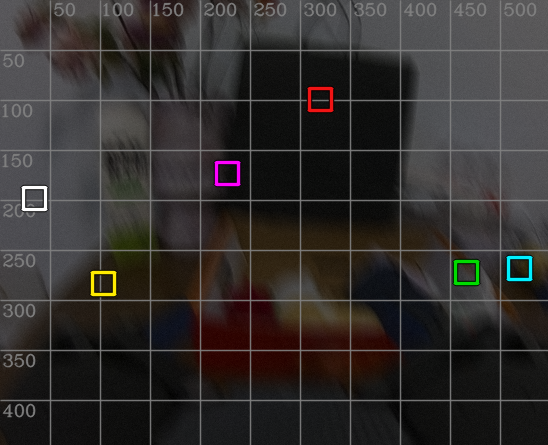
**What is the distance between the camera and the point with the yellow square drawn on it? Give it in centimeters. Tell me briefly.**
35.2 cm from the camera.

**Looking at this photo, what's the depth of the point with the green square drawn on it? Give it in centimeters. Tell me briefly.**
The point with the green square drawn on it sits about 31.5 cm away.

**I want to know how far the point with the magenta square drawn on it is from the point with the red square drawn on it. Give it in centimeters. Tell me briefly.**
The distance is about 16.6 cm.

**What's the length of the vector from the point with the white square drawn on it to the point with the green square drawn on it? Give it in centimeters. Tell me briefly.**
Somewhere around 87.0 cm.

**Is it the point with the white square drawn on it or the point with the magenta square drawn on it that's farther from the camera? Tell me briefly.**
The more distant is the point with the white square drawn on it.

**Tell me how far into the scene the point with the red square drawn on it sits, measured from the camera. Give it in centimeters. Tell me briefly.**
It's about 37.5 cm away.

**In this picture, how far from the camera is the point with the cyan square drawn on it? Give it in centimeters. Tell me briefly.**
Maybe 41.8 cm.

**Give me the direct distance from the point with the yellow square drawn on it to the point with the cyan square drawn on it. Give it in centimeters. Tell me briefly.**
70.9 cm

